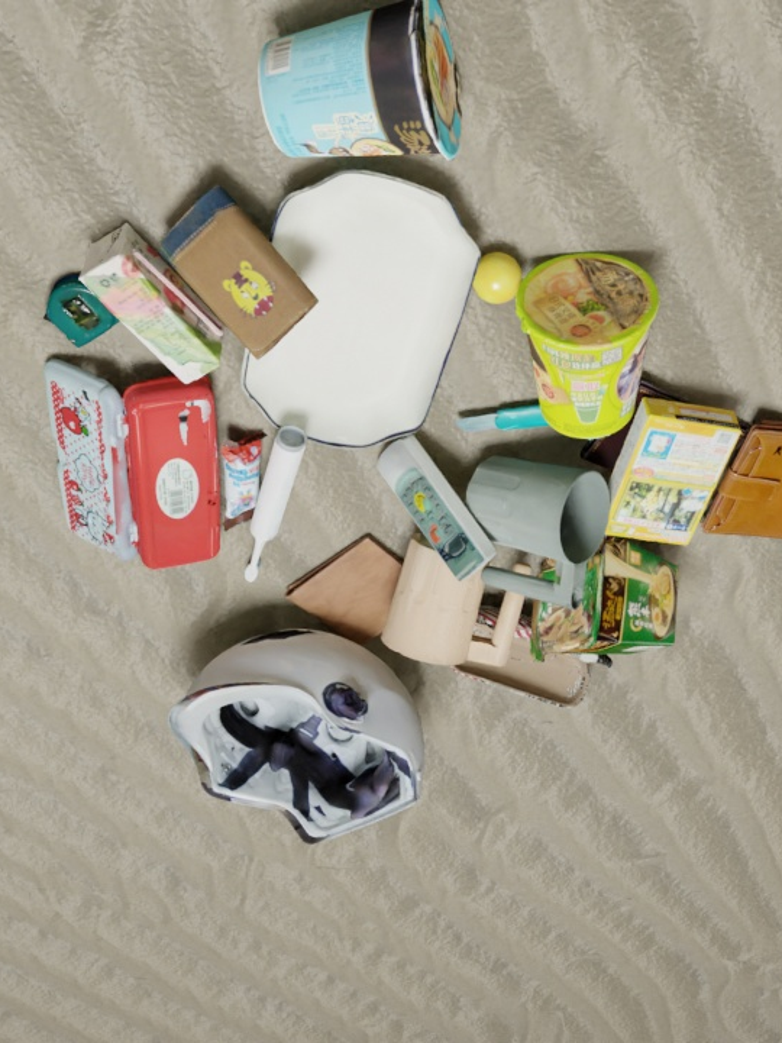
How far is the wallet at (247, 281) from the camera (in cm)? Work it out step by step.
Edges: (184, 213), (288, 332)
Real size parallel to the image plane ≈ 12.2 cm
Size in the image = √((288 - 184)² + (332 - 213)²) = 158 px
Focal length ≈ 1330 px
Depth = focal length × real size / size in the image = 1330 × 12.2 / 158 = 102.7 cm
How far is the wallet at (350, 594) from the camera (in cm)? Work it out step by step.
Edges: (294, 580), (380, 635)
Real size parallel to the image plane ≈ 10.0 cm
Size in the image = √((380 - 294)² + (635 - 580)²) = 102 px
Depth = focal length × real size / size in the image = 1330 × 10.0 / 102 = 130.4 cm
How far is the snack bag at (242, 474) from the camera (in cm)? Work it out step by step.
Edges: (243, 433), (243, 522)
Real size parallel to the image plane ≈ 8.0 cm
Size in the image = 522 - 433 = 89 px
Depth = focal length × real size / size in the image = 1330 × 8.0 / 89 = 119.6 cm
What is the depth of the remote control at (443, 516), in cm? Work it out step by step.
Edges: (387, 443), (479, 571)
Real size parallel to the image plane ≈ 14.0 cm
Size in the image = √((479 - 387)² + (571 - 443)²) = 158 px
Depth = focal length × real size / size in the image = 1330 × 14.0 / 158 = 117.8 cm
